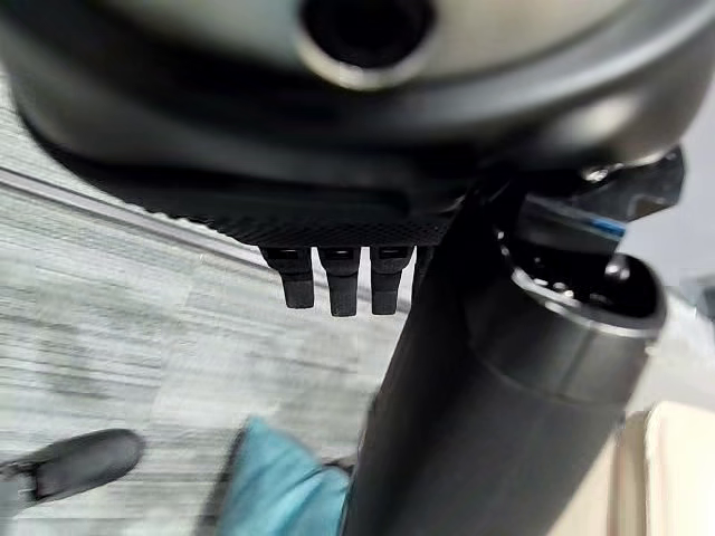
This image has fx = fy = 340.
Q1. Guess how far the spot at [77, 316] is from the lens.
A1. I'd say 52.0 cm.

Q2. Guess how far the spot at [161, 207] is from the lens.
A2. I'd say 7.6 cm.

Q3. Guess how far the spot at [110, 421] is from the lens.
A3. I'd say 52.6 cm.

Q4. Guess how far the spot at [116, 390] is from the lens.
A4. I'd say 53.5 cm.

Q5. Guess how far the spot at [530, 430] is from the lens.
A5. I'd say 6.6 cm.

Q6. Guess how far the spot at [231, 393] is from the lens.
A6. I'd say 59.7 cm.

